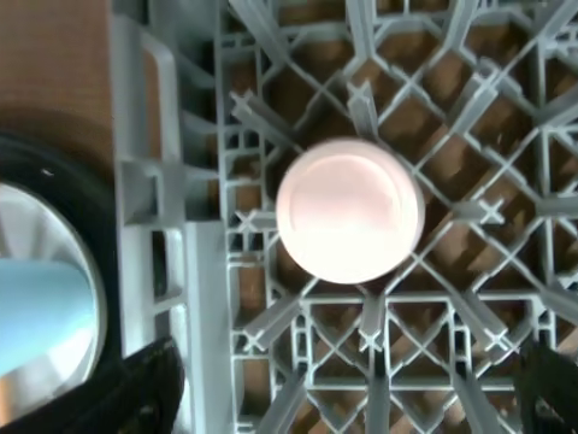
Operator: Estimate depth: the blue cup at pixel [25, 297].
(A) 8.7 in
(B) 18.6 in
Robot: A
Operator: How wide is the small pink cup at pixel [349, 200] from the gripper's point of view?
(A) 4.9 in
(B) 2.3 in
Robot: B
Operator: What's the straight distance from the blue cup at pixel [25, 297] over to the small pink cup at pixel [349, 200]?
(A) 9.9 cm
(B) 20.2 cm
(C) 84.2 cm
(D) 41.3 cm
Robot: B
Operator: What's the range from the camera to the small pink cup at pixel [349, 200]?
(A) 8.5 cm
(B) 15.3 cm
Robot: B
